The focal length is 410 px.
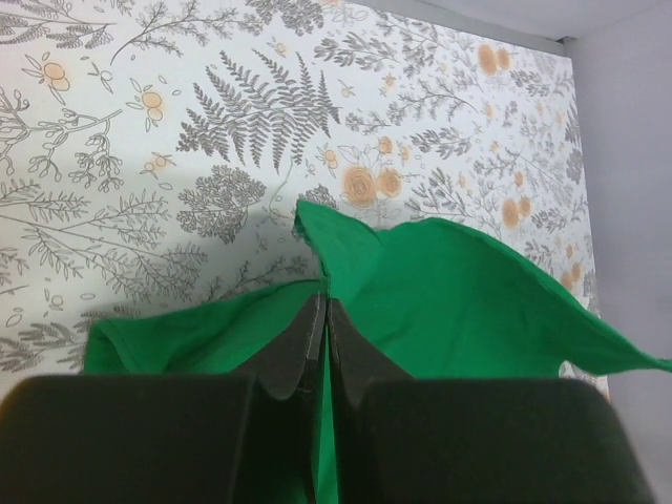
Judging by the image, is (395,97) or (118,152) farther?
(395,97)

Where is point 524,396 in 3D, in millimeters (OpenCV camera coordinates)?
(16, 11, 33)

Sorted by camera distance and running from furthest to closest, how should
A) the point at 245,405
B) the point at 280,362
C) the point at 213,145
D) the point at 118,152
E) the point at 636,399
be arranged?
the point at 636,399
the point at 213,145
the point at 118,152
the point at 280,362
the point at 245,405

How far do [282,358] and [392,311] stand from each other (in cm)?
31.7

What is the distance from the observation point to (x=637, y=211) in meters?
0.665

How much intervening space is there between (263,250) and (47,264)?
0.479 ft

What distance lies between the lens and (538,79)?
1.993 feet

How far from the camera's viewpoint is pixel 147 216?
282mm

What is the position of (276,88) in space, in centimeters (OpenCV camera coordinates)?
(-4.3, -14.1, 34.6)

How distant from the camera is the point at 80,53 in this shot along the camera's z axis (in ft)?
0.860

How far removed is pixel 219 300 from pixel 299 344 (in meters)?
0.223

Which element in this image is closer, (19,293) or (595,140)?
(19,293)

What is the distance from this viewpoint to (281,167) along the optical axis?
1.137 ft

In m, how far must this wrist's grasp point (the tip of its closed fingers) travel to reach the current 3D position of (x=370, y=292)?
0.232

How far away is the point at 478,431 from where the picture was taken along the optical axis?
31 millimetres

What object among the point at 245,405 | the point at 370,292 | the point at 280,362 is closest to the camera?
the point at 245,405

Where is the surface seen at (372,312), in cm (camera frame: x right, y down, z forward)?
(4.1, 5.2, 38.1)

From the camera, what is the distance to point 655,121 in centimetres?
63.2

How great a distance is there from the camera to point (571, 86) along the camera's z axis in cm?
67.1

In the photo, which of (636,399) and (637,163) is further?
(636,399)

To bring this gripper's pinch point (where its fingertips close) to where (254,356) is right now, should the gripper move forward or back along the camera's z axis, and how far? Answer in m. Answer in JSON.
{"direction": "back", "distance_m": 0.059}

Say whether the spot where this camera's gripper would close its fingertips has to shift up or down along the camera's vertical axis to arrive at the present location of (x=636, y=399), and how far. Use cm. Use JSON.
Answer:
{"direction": "down", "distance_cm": 23.4}

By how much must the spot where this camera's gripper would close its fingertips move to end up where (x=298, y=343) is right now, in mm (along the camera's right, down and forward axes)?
(-5, 3, -52)

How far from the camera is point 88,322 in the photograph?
0.259 meters

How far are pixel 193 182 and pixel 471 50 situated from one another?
0.405 metres

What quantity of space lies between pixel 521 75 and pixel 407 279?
384mm

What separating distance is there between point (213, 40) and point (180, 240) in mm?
158
